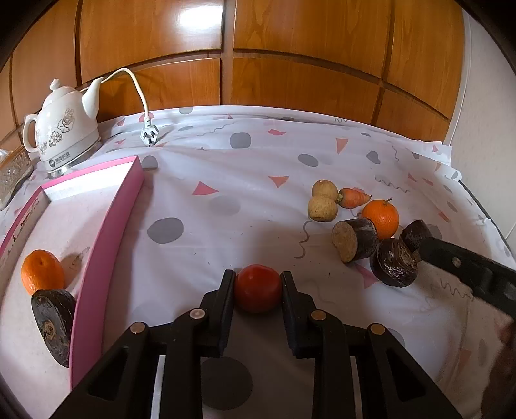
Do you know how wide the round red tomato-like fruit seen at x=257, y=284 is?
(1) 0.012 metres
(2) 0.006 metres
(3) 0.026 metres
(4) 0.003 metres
3
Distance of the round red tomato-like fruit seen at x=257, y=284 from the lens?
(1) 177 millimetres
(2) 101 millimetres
2
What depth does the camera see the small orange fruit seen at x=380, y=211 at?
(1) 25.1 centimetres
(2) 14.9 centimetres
2
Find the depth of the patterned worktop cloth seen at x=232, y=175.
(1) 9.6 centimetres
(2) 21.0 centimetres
2
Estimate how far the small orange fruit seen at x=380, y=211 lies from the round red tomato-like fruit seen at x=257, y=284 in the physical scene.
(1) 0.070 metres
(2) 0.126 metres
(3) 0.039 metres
2
